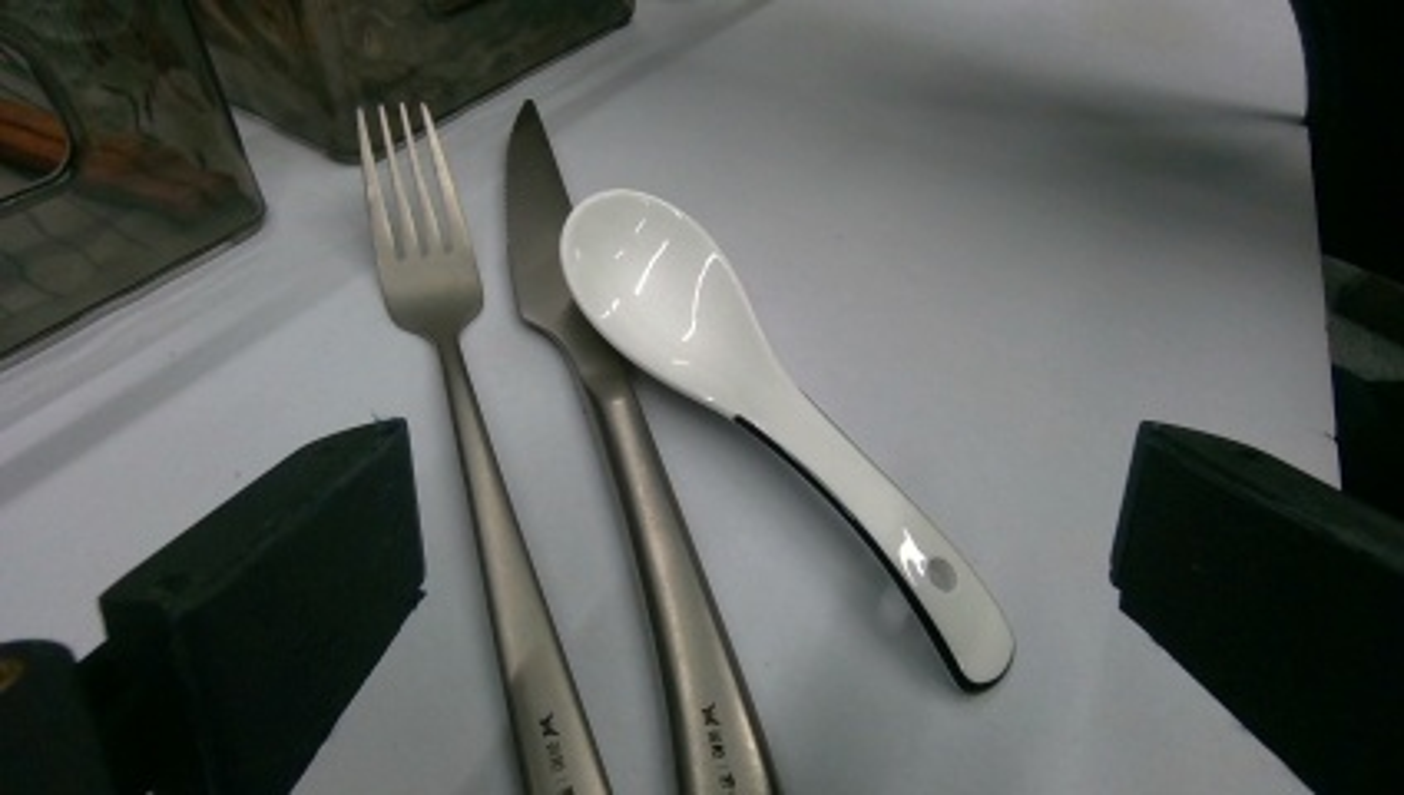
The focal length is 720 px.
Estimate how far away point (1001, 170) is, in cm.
25.8
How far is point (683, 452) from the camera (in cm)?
16.0
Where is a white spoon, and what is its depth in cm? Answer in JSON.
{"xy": [660, 296], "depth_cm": 16.9}
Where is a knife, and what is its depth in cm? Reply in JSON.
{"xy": [720, 740], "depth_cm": 11.7}
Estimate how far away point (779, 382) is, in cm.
15.9
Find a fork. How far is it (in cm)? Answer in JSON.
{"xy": [425, 263], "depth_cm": 18.2}
